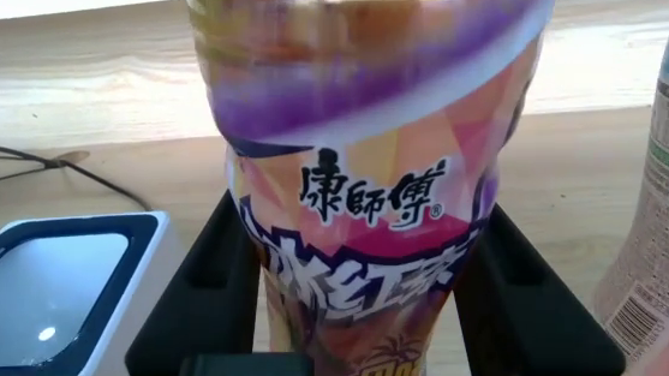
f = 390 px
Estimate how far point (637, 151) lies from point (161, 42) in the physical scene. Report lengths in inches.
19.1
How far into the scene is point (577, 135), counting from the camera in inches?
15.0
What's nearer the camera in this picture, point (596, 190) or point (22, 59)?
point (596, 190)
